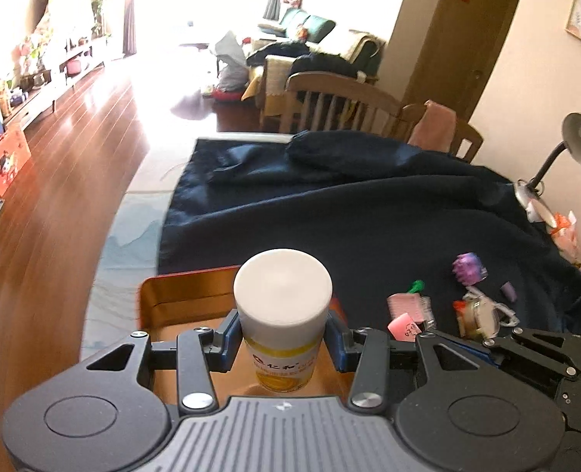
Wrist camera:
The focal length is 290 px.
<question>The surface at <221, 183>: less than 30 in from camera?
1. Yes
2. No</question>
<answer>1</answer>
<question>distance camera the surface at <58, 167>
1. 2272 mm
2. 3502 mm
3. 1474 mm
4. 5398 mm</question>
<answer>3</answer>
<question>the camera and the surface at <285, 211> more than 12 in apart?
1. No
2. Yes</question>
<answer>2</answer>
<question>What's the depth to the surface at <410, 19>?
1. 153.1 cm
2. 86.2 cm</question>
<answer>1</answer>
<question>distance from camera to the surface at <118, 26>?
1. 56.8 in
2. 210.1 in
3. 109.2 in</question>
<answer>3</answer>
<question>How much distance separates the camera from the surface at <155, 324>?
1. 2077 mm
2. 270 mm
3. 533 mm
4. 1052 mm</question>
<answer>2</answer>
